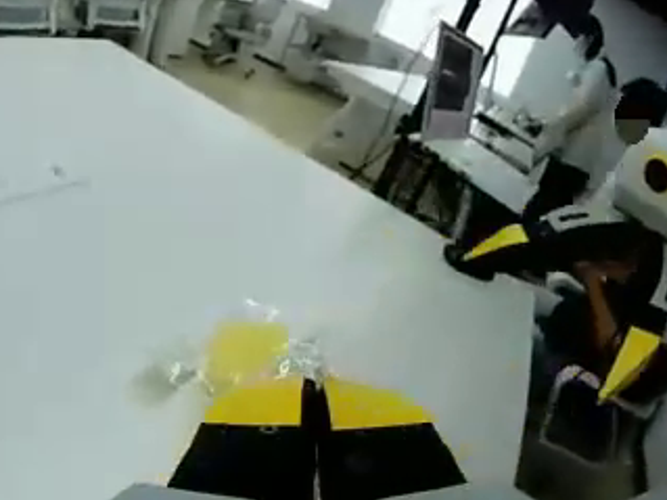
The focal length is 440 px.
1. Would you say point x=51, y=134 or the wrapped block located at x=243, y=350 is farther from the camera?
Comparing the wrapped block located at x=243, y=350 and point x=51, y=134, the more distant object is point x=51, y=134.
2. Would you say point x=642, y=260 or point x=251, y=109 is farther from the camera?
Comparing point x=251, y=109 and point x=642, y=260, the more distant object is point x=251, y=109.
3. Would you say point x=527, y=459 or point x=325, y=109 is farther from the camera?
Comparing point x=325, y=109 and point x=527, y=459, the more distant object is point x=325, y=109.
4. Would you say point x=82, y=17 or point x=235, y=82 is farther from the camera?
Comparing point x=235, y=82 and point x=82, y=17, the more distant object is point x=235, y=82.
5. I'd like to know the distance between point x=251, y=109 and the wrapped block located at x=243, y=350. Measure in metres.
The straight-line distance between point x=251, y=109 and the wrapped block located at x=243, y=350 is 3.37m.
